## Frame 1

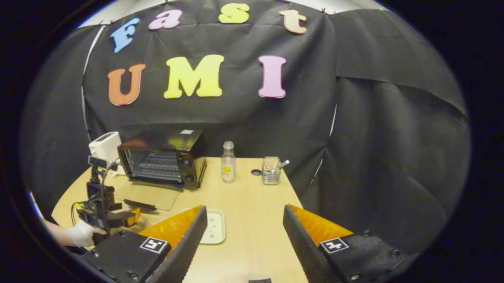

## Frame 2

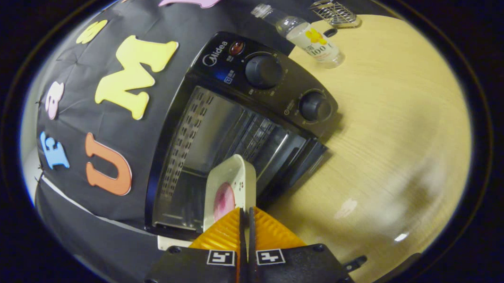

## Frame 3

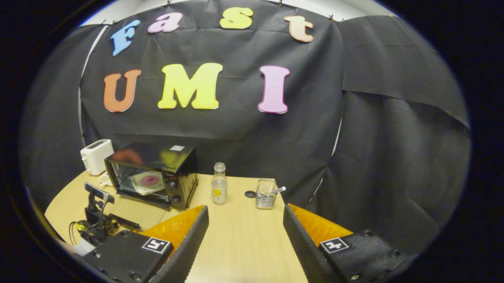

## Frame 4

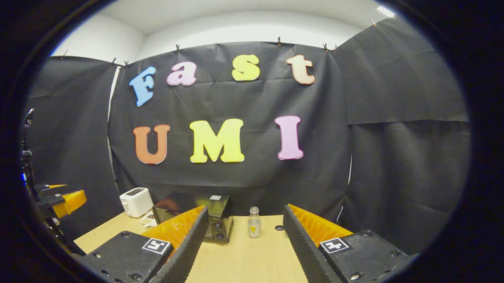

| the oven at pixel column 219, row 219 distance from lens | 502 mm. |
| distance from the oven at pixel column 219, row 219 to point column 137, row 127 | 846 mm. |
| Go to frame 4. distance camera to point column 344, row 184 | 908 mm. |
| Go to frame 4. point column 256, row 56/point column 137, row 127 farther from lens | Point column 256, row 56. |
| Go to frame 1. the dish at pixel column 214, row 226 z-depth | 376 mm. |
